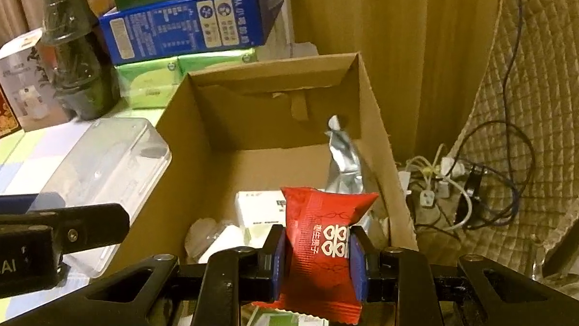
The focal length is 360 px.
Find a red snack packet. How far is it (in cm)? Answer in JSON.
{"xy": [318, 219], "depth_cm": 13.5}
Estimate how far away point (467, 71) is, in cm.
85.0
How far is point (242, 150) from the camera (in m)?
0.476
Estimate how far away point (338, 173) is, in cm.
31.5
